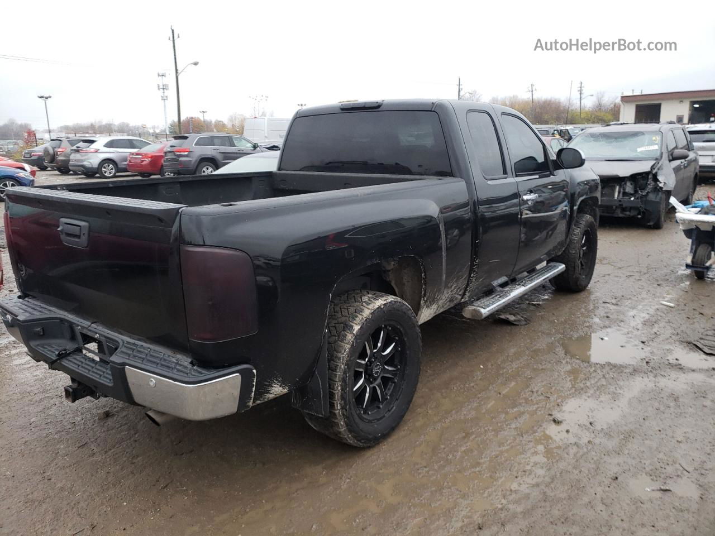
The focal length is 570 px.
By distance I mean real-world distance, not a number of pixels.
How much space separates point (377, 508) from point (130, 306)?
61.2 inches

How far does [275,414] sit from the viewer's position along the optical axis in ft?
12.3

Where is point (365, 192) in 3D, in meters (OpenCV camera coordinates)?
(0.04, -0.42, 3.19)

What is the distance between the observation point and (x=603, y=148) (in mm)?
11008

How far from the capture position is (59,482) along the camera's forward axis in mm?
3051

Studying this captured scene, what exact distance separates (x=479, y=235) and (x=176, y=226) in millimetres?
2272

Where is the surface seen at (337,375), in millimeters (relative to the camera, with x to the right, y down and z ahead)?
(-102, 556, 2936)

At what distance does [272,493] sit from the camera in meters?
2.95

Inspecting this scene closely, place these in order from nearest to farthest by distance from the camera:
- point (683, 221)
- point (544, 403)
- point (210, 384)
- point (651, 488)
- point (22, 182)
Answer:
1. point (210, 384)
2. point (651, 488)
3. point (544, 403)
4. point (683, 221)
5. point (22, 182)

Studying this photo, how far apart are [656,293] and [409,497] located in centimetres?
475

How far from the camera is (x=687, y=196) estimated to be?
1204 cm

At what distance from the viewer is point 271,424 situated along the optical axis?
11.9ft

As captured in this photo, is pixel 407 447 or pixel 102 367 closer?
pixel 102 367

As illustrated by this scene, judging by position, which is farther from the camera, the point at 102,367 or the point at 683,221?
the point at 683,221

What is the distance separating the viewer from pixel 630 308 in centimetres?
586

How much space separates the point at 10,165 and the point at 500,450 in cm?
1692

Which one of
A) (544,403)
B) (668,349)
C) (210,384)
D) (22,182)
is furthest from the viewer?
(22,182)

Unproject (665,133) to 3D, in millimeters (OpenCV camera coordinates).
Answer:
(5838, -2557, 10766)

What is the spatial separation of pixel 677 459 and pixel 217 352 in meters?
2.63

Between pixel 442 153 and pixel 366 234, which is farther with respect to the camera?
pixel 442 153

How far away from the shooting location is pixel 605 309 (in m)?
5.84

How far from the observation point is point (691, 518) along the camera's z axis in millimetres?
2730

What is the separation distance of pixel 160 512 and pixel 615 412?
2.85 meters
